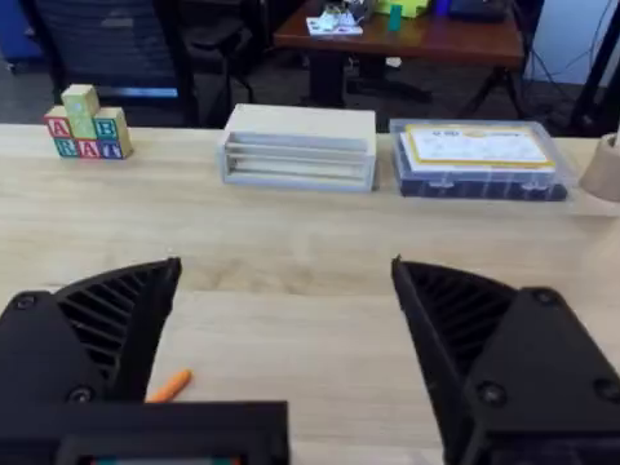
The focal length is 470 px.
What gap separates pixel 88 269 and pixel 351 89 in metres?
2.32

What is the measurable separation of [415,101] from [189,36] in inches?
55.98

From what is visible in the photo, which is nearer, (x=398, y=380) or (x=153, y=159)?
(x=398, y=380)

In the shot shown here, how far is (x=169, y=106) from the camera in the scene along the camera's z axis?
147.8 cm

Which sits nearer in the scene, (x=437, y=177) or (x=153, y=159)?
(x=437, y=177)

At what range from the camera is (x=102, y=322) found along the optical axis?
13.8cm

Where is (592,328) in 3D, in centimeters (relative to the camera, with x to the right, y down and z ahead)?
(24.2, 8.3, 42.2)

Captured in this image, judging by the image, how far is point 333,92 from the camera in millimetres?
1554

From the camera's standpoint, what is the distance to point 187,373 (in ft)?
1.20

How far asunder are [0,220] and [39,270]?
109mm

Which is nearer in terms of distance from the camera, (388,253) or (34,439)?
(34,439)

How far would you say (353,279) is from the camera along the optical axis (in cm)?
45.7

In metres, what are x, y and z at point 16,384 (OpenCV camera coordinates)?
(-0.068, 0.035, 0.107)

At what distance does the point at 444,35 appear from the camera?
1.40 m

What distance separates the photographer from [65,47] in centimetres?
139.0

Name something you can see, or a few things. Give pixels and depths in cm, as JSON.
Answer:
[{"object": "pen", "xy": [169, 386], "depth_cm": 35.4}]

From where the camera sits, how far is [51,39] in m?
1.38

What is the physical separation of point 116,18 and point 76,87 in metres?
0.89
